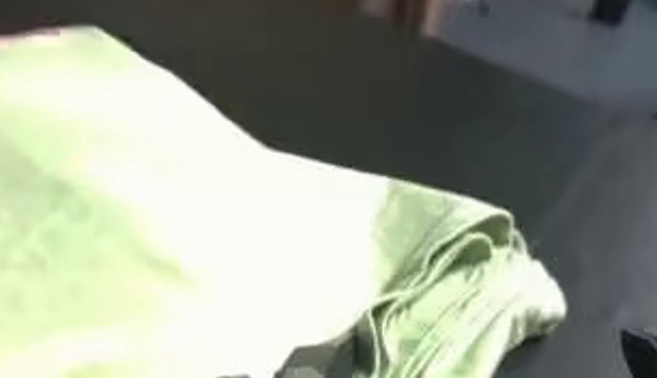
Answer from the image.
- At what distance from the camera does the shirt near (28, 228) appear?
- 0.247 m
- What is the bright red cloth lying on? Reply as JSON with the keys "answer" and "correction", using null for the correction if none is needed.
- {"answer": "a dark surface", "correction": "The cloth is pale green, not bright red."}
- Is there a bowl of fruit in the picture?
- No, there is no bowl of fruit in view.
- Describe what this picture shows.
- A pale green piece of fabric, brightly lit and bunched into folds at one end, lies on a dark surface.
